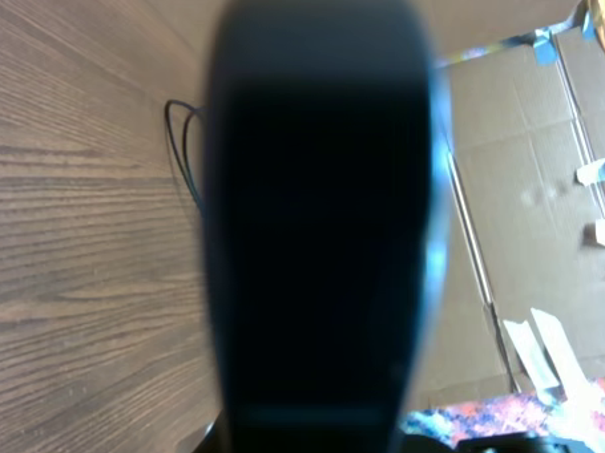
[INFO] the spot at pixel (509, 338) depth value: 1.06 m.
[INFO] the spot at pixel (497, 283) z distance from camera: 1.06 m.
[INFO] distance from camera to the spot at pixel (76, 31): 0.39 m.
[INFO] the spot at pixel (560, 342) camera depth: 1.04 m.
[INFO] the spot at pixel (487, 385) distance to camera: 1.06 m.
